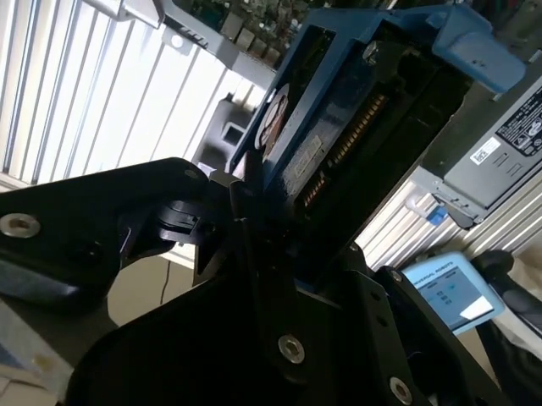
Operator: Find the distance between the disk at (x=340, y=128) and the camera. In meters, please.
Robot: 0.098
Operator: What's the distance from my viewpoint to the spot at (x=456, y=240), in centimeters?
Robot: 57.5
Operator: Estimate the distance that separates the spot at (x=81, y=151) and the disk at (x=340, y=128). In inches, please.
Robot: 19.2
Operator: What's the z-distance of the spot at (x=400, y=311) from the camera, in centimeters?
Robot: 10.6
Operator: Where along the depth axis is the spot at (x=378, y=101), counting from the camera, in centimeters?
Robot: 8.9
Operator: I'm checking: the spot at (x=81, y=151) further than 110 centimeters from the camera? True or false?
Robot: False
